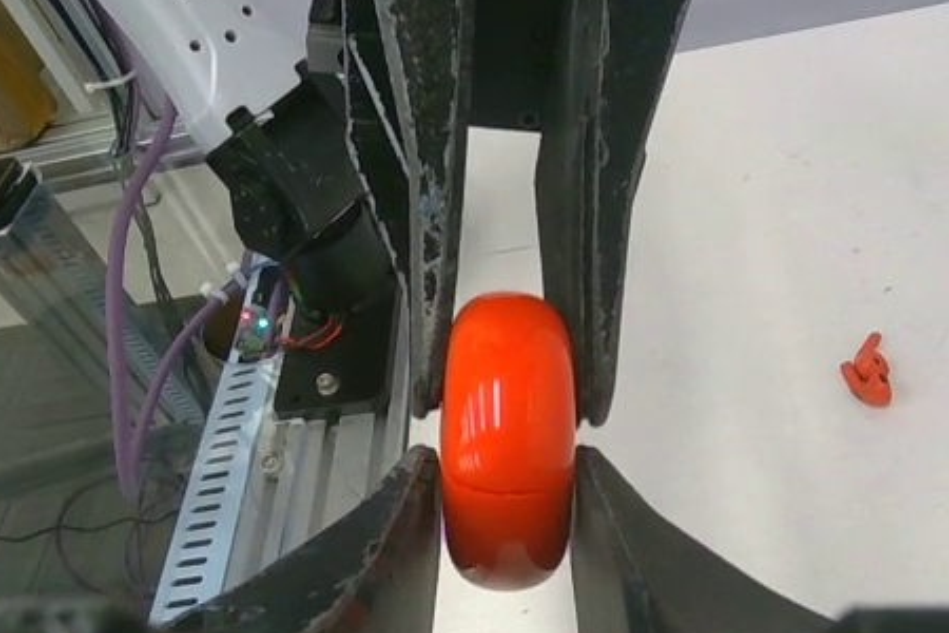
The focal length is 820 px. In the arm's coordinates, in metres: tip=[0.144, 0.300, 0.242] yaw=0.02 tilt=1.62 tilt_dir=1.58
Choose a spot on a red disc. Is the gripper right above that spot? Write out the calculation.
Red disc: pixel (507, 431)
Spot straight below the gripper: (505, 461)
Offset right in the picture ≈ 0.007 m
Offset up in the picture ≈ -0.015 m (measured in the arm's xy plane; from this camera angle, the point appears above the landing spot)
Picture right, in the arm's axes = (cos(yaw), sin(yaw)) = (cos(0.02), sin(0.02)) = (1.000, 0.020)
Picture up, in the arm's axes = (-sin(yaw), cos(yaw)) = (-0.020, 1.000)
Move = offset right × picture right + offset up × picture up = 0.007 × (1.000, 0.020) + (-0.015) × (-0.020, 1.000) = (0.007, -0.015) m
New position = tip + move = (0.144, 0.300) + (0.007, -0.015) = (0.151, 0.285) m
Length of the move = √(0.007² + (-0.015)²) = 0.017 m
Lined up (within 0.02 m)? 0.017 < 0.02, so yes
